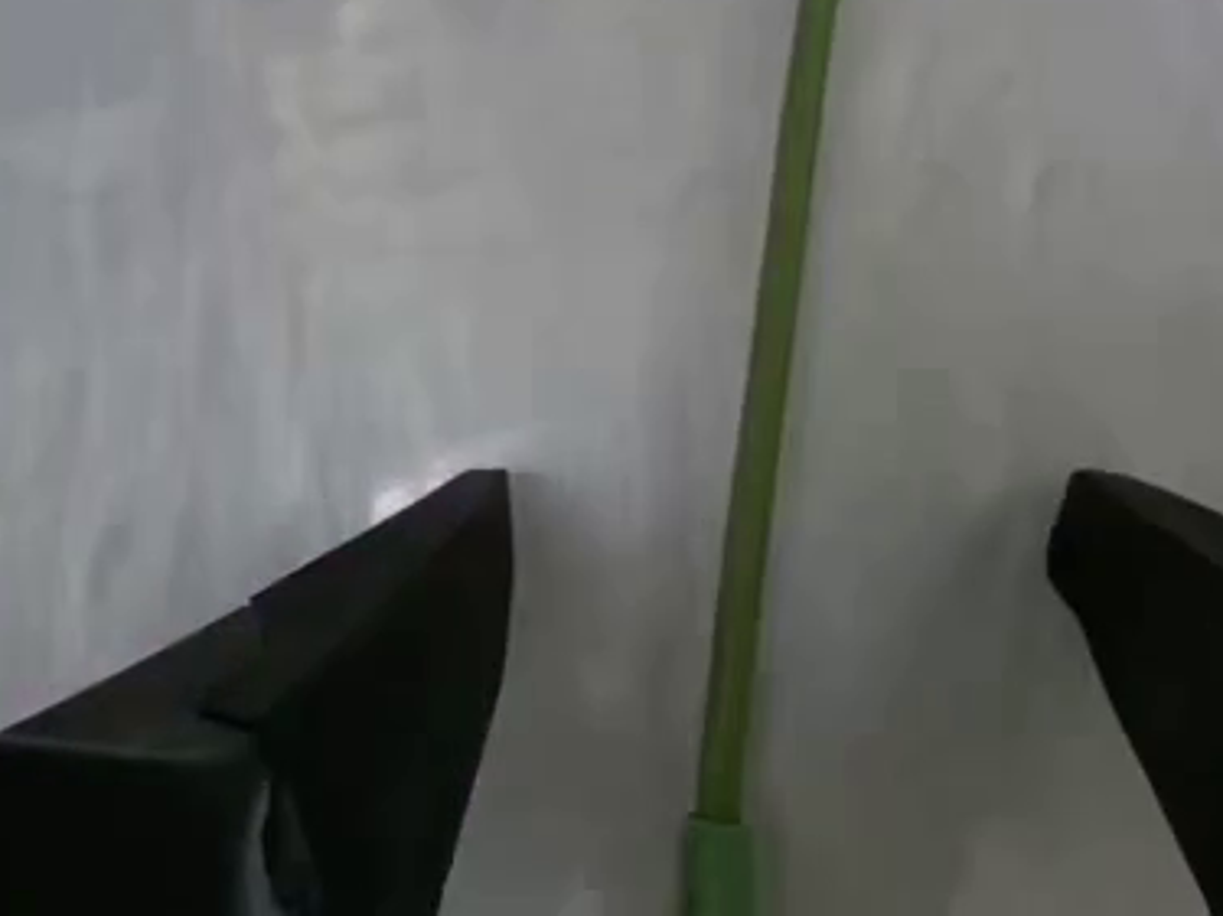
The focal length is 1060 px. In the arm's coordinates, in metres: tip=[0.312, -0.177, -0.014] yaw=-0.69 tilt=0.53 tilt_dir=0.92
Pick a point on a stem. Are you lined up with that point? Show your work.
Stem: pixel (777, 363)
Where the gripper would land: (796, 523)
Offset right in the picture ≈ -0.002 m
Offset up in the picture ≈ 0.017 m
Picture right, in the arm's axes = (cos(yaw), sin(yaw)) = (cos(-0.69), sin(-0.69)) = (0.771, -0.637)
Picture up, in the arm's axes = (-sin(yaw), cos(yaw)) = (0.637, 0.771)
Move = offset right · picture right + offset up · picture up = -0.002 · (0.771, -0.637) + 0.017 · (0.637, 0.771) = (0.009, 0.014) m
New position = tip + move = (0.312, -0.177) + (0.009, 0.014) = (0.321, -0.163) m
Length of the move = √(0.009² + 0.014²) = 0.017 m
Lined up (within 0.02 m)? 0.017 < 0.02, so yes
